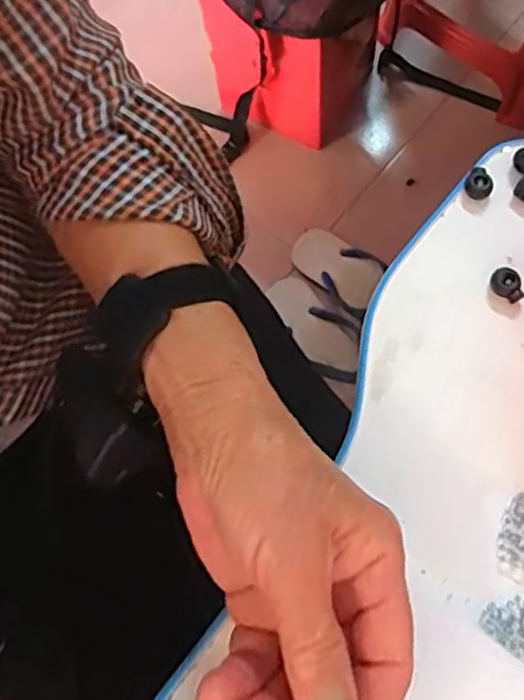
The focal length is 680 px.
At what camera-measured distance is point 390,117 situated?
44.01 inches

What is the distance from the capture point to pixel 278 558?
26.3cm

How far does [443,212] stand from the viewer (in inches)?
14.58

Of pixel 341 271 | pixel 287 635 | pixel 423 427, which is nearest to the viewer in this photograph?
pixel 287 635

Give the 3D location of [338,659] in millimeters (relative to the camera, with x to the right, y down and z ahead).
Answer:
(29, 106, 269)

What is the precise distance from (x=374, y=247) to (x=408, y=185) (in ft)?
0.44

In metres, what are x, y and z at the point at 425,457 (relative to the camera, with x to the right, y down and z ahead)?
(0.081, 0.050, 0.344)

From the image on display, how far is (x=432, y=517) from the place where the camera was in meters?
0.34

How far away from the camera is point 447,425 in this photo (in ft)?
1.13

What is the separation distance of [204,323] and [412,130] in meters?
0.92

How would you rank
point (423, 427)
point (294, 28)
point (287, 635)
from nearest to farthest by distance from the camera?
1. point (287, 635)
2. point (423, 427)
3. point (294, 28)

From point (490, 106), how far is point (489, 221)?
2.793 feet

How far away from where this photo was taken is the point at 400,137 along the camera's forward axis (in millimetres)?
1108

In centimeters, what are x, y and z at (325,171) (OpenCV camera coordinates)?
(10.6, -29.8, 108.4)

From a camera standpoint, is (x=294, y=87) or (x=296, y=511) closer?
(x=296, y=511)

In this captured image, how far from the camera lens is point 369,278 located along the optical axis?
1012 millimetres

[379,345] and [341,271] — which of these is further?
[341,271]

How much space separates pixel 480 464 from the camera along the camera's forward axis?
1.117ft

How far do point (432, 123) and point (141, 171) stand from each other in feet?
2.93

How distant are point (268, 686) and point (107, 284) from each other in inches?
7.17

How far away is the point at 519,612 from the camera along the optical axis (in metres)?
0.32

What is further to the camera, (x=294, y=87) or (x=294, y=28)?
(x=294, y=87)

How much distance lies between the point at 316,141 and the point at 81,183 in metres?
0.82
